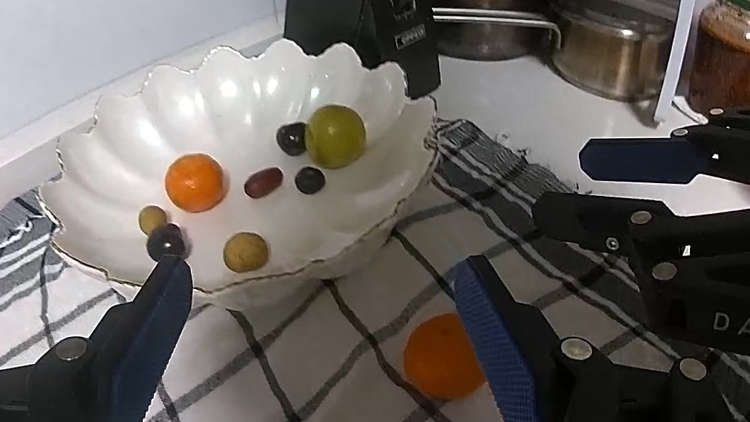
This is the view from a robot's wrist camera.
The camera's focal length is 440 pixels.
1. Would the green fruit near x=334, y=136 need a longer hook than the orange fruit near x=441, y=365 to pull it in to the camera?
Yes.
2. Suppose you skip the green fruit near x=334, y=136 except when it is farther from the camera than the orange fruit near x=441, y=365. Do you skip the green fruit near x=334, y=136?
No.
